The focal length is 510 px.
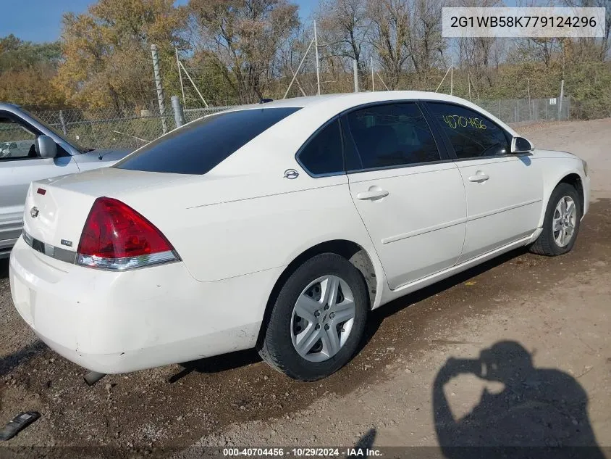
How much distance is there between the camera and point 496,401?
8.55 ft

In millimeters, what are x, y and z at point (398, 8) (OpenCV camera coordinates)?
(5746, -13633, 31183)

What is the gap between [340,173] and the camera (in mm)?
2926

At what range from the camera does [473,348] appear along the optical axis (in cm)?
315

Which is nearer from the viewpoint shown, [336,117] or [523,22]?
[336,117]

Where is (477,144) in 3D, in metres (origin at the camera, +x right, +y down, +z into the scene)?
(1.34, -0.66, 3.93)

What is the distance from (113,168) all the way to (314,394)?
6.16 feet

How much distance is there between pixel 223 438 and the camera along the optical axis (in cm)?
248

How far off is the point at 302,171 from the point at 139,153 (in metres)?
1.34

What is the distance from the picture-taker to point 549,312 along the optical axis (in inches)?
142

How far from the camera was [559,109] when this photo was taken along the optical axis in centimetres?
2830

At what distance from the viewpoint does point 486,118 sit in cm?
414

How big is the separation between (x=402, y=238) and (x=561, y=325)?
1262mm

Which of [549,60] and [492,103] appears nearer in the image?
[492,103]

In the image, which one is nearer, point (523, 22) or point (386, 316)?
point (386, 316)

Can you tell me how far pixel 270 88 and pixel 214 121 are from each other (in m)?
22.5

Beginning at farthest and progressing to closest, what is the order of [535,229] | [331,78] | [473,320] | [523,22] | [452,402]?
[523,22] > [331,78] > [535,229] > [473,320] > [452,402]

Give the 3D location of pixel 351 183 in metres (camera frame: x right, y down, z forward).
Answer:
(0.27, -0.26, 2.93)

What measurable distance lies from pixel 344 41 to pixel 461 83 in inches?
340

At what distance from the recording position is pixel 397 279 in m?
3.24

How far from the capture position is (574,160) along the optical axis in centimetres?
476

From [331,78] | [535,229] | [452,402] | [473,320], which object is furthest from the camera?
[331,78]

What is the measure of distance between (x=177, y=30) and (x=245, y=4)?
9.34 meters
